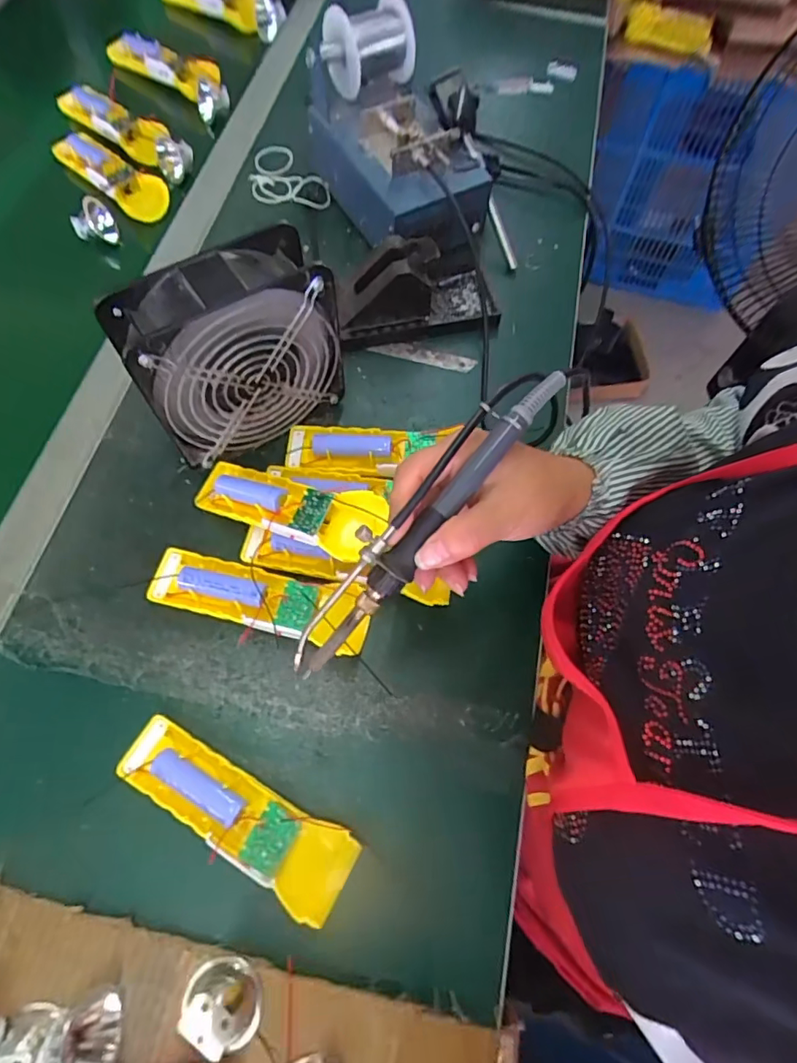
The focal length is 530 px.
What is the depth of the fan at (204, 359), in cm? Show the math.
Edge pixels: (133, 382), (334, 281)
Actual span across the line of sight ≈ 17.3 cm
Span in the image = sqrt((334 - 133)^2 + (382 - 281)^2) = 225 px
Depth = focal length * actual span / span in the image = 530 * 17.3 / 225 = 40.8 cm
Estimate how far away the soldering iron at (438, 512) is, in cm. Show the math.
Edge pixels: (547, 375), (314, 672)
Actual span across the line of sight ≈ 19.2 cm
Span in the image = sqrt((547 - 314)^2 + (672 - 375)^2) = 377 px
Depth = focal length * actual span / span in the image = 530 * 19.2 / 377 = 27.0 cm
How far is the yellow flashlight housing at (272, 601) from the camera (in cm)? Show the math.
Edge pixels: (157, 565), (370, 626)
Actual span across the line of sight ≈ 16.4 cm
Span in the image = sqrt((370 - 157)^2 + (626 - 565)^2) = 222 px
Depth = focal length * actual span / span in the image = 530 * 16.4 / 222 = 39.2 cm
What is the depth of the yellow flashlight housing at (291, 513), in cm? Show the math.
Edge pixels: (210, 472), (381, 534)
Actual span across the line of sight ≈ 13.4 cm
Span in the image = sqrt((381 - 210)^2 + (534 - 472)^2) = 182 px
Depth = focal length * actual span / span in the image = 530 * 13.4 / 182 = 39.0 cm
